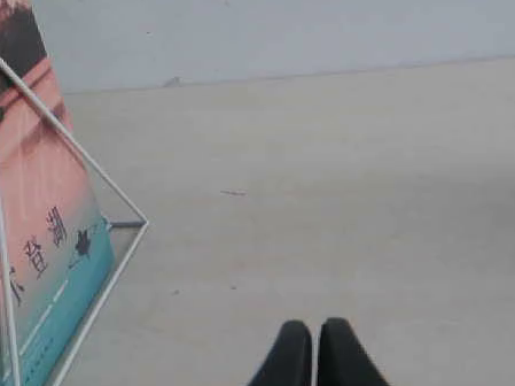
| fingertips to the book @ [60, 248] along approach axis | 22 cm |
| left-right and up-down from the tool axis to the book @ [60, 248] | left 16 cm, down 7 cm |
